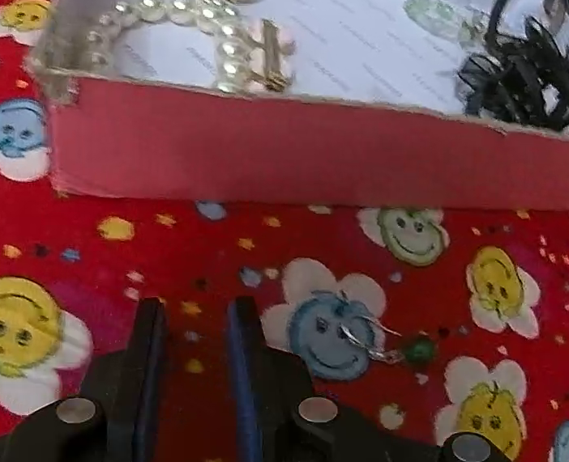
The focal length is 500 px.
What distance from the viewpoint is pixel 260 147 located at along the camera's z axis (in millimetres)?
135

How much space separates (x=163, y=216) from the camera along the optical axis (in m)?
0.148

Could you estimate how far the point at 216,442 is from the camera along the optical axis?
117mm

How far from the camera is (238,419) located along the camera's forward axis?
0.292ft

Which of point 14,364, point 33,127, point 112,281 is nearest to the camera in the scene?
point 14,364

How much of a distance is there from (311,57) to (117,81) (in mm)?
124

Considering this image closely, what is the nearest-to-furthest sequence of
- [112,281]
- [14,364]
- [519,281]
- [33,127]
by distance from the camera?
1. [14,364]
2. [112,281]
3. [33,127]
4. [519,281]

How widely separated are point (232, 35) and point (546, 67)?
144 millimetres

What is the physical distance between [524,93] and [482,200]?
54 mm

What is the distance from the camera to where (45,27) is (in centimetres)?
11.1

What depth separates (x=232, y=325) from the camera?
0.113 m

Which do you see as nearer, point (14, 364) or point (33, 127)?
point (14, 364)

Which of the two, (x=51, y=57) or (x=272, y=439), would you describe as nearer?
(x=272, y=439)

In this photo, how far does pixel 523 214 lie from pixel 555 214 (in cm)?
2.3

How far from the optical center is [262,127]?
0.128 metres

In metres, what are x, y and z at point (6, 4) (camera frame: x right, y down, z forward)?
(-0.125, -0.104, 0.187)

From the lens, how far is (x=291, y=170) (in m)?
0.147

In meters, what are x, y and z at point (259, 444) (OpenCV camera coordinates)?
(-0.003, 0.035, 0.078)

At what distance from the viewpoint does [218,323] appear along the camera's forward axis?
135 millimetres

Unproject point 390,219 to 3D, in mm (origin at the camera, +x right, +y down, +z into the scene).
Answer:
(37, -4, 174)

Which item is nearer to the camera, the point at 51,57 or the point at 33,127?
the point at 51,57

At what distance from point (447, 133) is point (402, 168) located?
2.0 centimetres

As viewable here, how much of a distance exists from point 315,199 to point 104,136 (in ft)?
0.236
